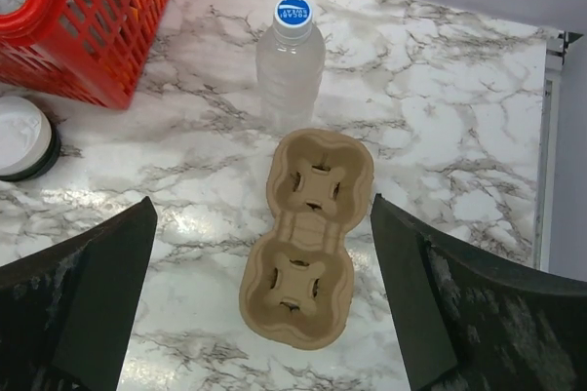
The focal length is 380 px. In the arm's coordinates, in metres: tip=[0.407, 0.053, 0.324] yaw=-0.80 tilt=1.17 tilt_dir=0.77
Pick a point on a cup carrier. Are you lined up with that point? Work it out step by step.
Cup carrier: at (306, 240)
Going straight down, the gripper lands at: (271, 252)
Offset right in the image ≈ 0.035 m
Offset up in the image ≈ 0.010 m
Image right, in the arm's axes = (cos(yaw), sin(yaw)) = (cos(-0.80), sin(-0.80)) = (0.697, -0.717)
Image up, in the arm's axes = (-sin(yaw), cos(yaw)) = (0.717, 0.697)
Move = offset right × image right + offset up × image up = 0.035 × (0.697, -0.717) + 0.010 × (0.717, 0.697) = (0.032, -0.018) m
Goal = tip + move = (0.407, 0.053) + (0.032, -0.018) = (0.439, 0.035) m
Length of the move = √(0.032² + (-0.018)²) = 0.037 m
Lined up (within 0.02 m)? 0.037 ≥ 0.02, so no
